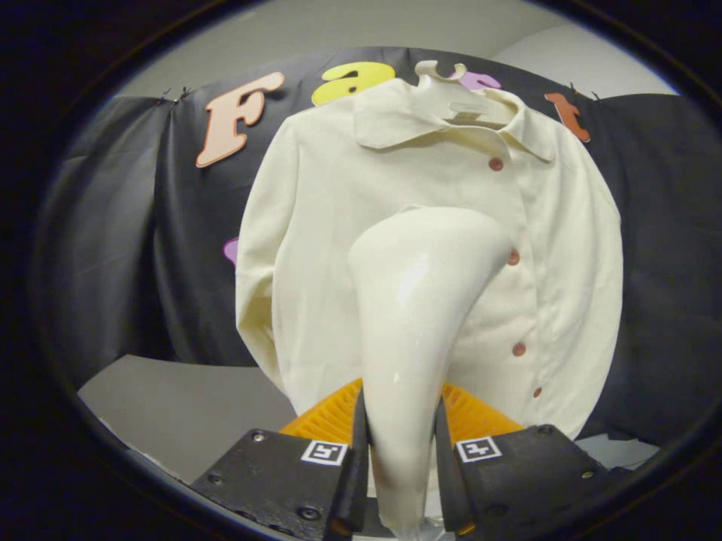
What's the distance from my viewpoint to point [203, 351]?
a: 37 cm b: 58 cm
b
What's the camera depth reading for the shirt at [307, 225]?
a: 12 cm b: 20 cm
b
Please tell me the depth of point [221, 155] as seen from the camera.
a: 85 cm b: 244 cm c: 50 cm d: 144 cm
c
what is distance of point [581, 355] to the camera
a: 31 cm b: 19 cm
b
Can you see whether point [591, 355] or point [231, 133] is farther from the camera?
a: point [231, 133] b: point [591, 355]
a
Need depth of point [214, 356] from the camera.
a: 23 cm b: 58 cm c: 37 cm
b
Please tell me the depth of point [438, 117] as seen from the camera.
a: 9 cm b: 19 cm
b
